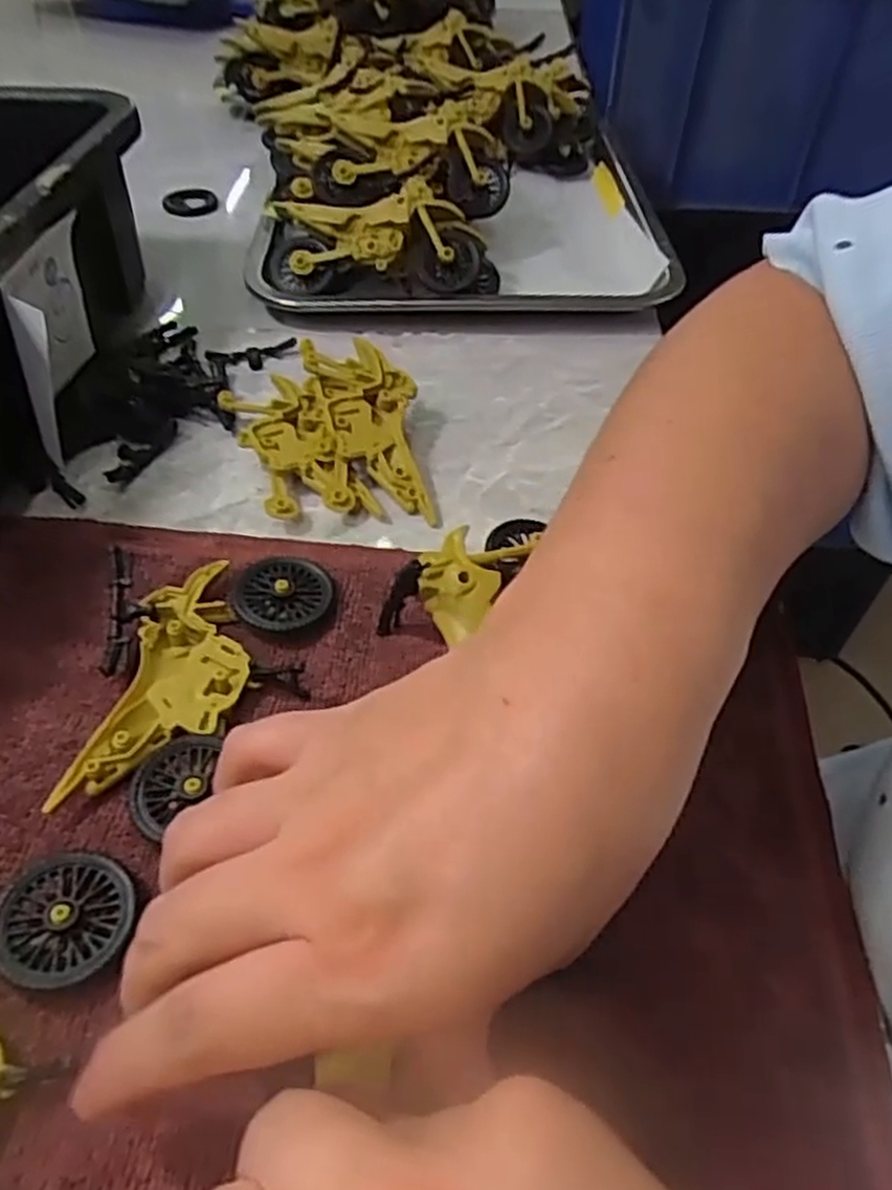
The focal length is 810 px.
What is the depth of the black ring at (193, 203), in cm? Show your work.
Opposite edges: (162, 205), (219, 202)
Real span: about 4.2 cm
Span in pixels = sqrt((219 - 162)^2 + (205 - 202)^2) = 57 px
Depth = focal length * real span / span in pixels = 810 * 4.2 / 57 = 59.7 cm
